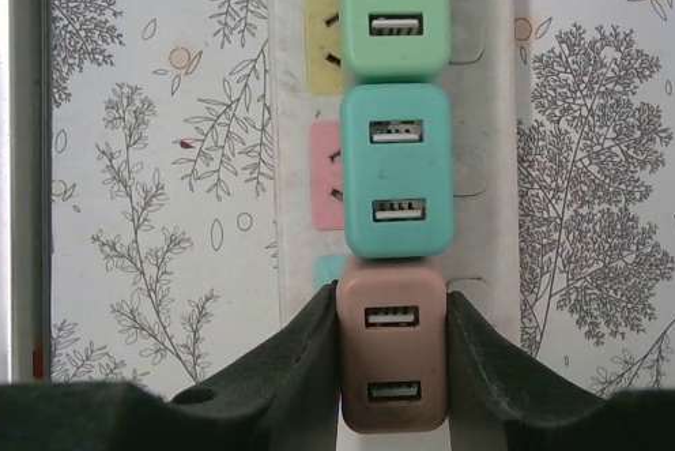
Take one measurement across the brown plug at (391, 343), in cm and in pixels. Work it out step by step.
Physical size ≈ 4.0 cm
Opposite edges: (390, 263), (394, 432)
Size in pixels = sqrt((394 - 390)^2 + (432 - 263)^2) = 169 px
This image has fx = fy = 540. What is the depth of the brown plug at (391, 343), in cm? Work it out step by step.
Distance = focal length * physical size / size in pixels = 540 * 4.0 / 169 = 12.8 cm
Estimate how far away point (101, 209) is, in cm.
19.2
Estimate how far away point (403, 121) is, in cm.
12.3
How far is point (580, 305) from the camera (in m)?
0.21
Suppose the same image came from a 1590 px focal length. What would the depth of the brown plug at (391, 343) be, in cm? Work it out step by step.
Distance = focal length * physical size / size in pixels = 1590 * 4.0 / 169 = 37.6 cm
